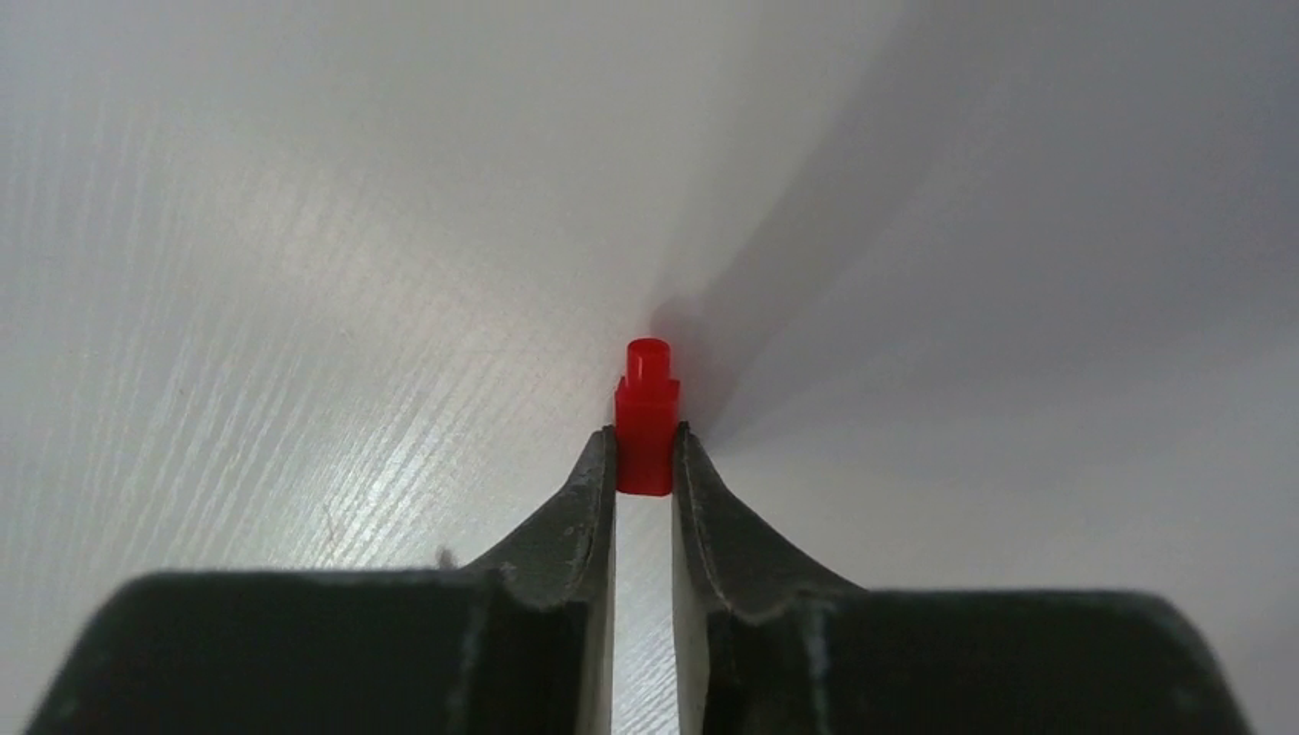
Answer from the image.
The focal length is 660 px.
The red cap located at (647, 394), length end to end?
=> Judging from the image, the red cap located at (647, 394) is about 1.3in long.
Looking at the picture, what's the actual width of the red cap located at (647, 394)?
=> Side to side, the width of the red cap located at (647, 394) is about 0.5in.
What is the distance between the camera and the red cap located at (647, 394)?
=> The camera sees the red cap located at (647, 394) at a depth of 5.4in.
